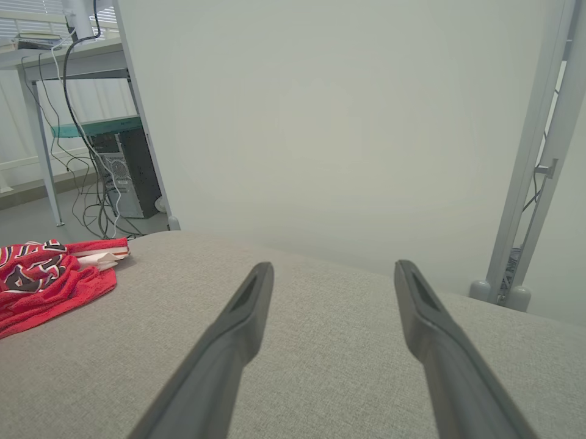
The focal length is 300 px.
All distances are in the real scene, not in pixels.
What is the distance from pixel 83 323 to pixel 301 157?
0.522 meters

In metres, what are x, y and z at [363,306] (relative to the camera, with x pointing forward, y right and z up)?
(0.351, 0.085, -0.105)

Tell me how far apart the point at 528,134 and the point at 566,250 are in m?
0.231

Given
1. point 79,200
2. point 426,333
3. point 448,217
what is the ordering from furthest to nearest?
point 79,200
point 448,217
point 426,333

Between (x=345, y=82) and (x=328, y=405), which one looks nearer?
(x=328, y=405)

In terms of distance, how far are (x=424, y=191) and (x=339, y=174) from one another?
194 millimetres

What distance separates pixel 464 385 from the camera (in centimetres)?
5.7

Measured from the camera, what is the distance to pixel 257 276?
0.322 feet

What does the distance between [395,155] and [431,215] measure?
14.7cm

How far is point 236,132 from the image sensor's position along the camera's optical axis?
0.807 meters

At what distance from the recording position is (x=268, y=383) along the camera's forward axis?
0.258 metres

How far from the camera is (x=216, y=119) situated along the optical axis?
827mm

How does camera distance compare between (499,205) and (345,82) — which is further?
(345,82)

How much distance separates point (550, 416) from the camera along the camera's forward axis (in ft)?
0.651

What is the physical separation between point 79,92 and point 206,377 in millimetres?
2997

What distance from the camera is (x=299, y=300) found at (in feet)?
1.217

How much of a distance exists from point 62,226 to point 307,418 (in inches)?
77.94

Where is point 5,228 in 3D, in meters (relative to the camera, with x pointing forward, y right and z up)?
(1.835, -1.610, -0.053)

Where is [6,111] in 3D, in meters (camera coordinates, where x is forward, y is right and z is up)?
(2.162, -1.859, 0.702)

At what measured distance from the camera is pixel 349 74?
60.4 cm

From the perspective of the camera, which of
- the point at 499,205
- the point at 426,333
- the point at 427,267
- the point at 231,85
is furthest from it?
the point at 231,85

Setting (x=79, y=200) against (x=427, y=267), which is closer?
(x=427, y=267)

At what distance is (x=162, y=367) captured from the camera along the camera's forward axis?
290 mm
